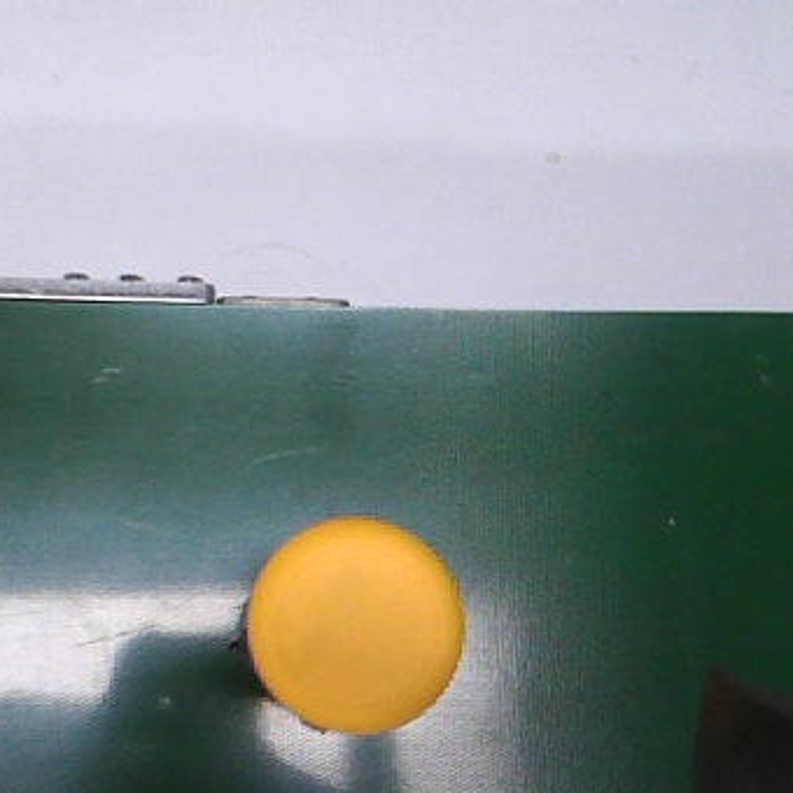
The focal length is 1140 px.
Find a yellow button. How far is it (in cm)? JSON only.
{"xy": [355, 607], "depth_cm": 18.5}
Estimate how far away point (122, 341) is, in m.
0.251
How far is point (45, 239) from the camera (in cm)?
35.3
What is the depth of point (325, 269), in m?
0.359
